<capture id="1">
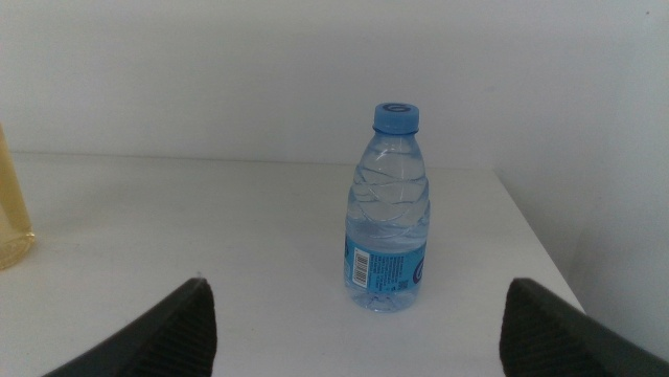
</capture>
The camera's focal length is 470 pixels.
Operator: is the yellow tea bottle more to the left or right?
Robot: left
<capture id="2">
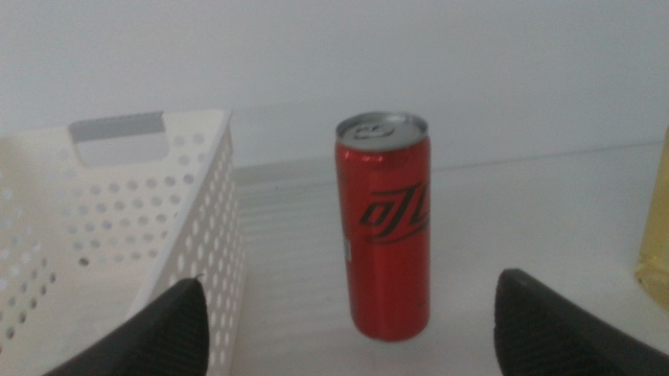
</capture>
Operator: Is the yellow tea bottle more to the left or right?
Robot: right
